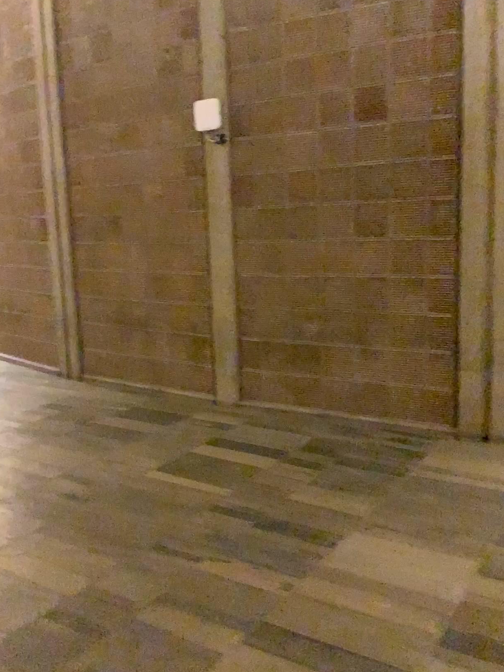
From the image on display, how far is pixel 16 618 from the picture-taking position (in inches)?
101

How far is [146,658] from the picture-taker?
2320 mm

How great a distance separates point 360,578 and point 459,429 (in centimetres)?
190

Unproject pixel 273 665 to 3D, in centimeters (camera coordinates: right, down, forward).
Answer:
(7, 110, 226)

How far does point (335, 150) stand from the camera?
449 cm

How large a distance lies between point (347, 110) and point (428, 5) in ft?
2.61

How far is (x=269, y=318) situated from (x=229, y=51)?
6.54 ft

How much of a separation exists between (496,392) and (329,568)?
76.7 inches

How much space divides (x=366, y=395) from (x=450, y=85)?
84.0 inches

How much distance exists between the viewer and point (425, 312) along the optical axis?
4.39 m

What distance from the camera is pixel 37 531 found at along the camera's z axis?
326cm

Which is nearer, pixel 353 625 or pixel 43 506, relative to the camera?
pixel 353 625

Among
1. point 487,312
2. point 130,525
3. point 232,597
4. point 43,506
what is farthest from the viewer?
point 487,312

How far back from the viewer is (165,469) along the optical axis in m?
4.01

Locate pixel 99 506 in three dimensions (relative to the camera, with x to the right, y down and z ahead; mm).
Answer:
(-804, 902, 3519)

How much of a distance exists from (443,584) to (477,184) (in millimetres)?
2451

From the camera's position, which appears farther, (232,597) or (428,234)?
(428,234)

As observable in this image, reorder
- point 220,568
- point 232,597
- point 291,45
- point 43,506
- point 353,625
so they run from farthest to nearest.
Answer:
1. point 291,45
2. point 43,506
3. point 220,568
4. point 232,597
5. point 353,625

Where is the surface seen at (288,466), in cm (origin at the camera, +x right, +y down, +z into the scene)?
(22, 79, 401)

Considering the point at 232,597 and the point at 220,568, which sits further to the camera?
the point at 220,568

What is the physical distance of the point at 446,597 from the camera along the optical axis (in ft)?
8.57

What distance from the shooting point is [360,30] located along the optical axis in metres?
4.26

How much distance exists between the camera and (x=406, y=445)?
14.0ft
